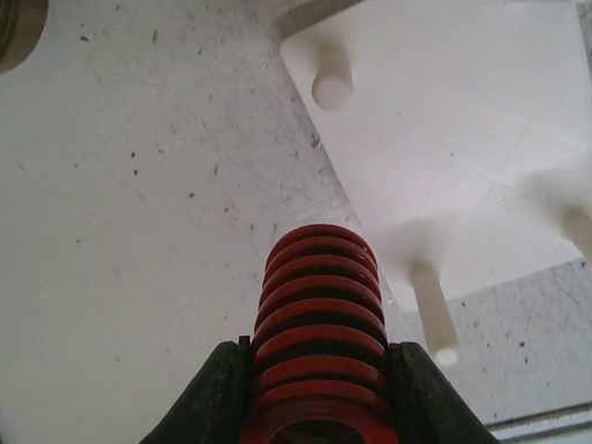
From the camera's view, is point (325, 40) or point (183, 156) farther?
point (183, 156)

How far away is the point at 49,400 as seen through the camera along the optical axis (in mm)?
348

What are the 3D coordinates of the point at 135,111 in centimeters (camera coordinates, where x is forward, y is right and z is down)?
(22.8, -8.1, -5.6)

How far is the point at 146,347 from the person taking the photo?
0.31 metres

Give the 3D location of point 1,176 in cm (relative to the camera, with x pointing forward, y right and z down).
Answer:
(26.0, -16.8, -2.6)

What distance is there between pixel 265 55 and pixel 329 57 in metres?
0.03

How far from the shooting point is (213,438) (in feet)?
0.20

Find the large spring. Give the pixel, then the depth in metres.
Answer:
(319, 354), 0.082 metres

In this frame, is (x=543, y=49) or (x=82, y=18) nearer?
(x=543, y=49)

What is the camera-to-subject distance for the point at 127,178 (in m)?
0.25

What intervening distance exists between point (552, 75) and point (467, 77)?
0.121 ft

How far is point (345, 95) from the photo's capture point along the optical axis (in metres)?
0.15

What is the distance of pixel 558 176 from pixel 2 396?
41.0 cm

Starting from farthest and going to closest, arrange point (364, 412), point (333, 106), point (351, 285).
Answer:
point (333, 106), point (351, 285), point (364, 412)

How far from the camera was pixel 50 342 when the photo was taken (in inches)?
12.58

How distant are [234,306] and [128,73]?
0.15 meters

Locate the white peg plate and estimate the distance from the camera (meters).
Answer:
(462, 128), 0.200 meters

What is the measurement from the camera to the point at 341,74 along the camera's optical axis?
14.4 cm

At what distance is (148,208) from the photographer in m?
0.25

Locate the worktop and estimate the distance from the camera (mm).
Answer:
(120, 218), 258 mm
